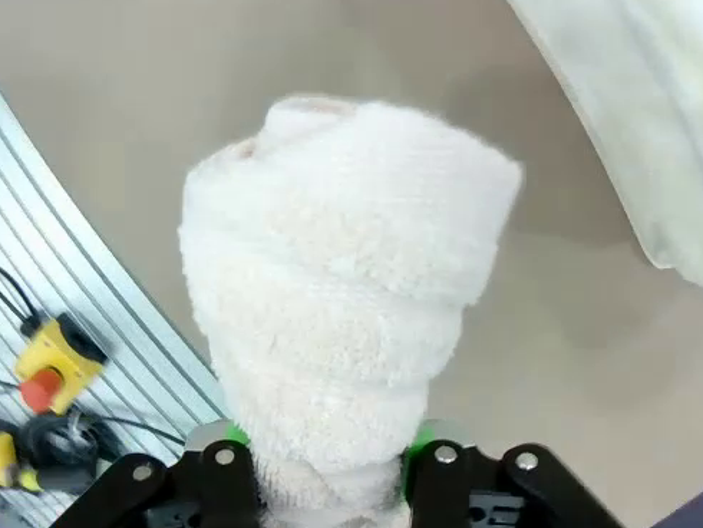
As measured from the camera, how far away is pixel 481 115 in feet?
1.03

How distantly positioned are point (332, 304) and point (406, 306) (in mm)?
15

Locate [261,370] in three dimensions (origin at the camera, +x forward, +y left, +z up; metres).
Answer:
(0.109, 0.019, -0.023)

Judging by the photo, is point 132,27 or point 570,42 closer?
point 570,42

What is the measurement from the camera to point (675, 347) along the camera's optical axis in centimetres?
36.8

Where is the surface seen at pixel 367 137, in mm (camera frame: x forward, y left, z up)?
(102, -3, 25)

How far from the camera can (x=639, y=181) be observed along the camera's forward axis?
0.989 feet

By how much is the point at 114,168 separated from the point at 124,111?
4.0cm

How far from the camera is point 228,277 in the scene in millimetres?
107

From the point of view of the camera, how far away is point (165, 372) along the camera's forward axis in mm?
539

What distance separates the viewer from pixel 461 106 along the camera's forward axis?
1.025ft

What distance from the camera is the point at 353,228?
98mm

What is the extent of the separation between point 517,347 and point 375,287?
0.967ft

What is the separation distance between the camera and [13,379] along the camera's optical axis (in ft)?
1.77

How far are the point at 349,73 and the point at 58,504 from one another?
2.202 ft

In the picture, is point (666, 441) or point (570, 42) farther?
point (666, 441)

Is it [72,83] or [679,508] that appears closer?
[72,83]
